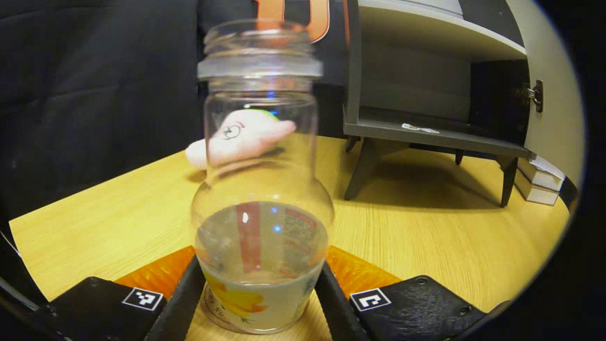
Prompt: From the camera's point of view, is the yellow fruit label near (241,299) or the open grey cabinet near (432,131) farther away? Return JSON.
Response: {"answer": "open grey cabinet"}

Prompt: From the camera's point of view, is pixel (291,222) or pixel (112,142) farther away? Return JSON.
Response: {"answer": "pixel (112,142)"}

Prompt: From the camera's point of view, is pixel (379,227) or pixel (341,131) farther away? Return JSON.
Response: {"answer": "pixel (341,131)"}

Prompt: i need the depth for pixel (134,67)
Report lengths in mm. Return JSON.
Response: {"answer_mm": 469}

Prompt: how far away is pixel (106,120) from the camera in this shot
Report lengths in mm. Return JSON.
Response: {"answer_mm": 457}

Prompt: depth of pixel (82,182)
Report lengths in mm. Return JSON.
Response: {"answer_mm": 442}

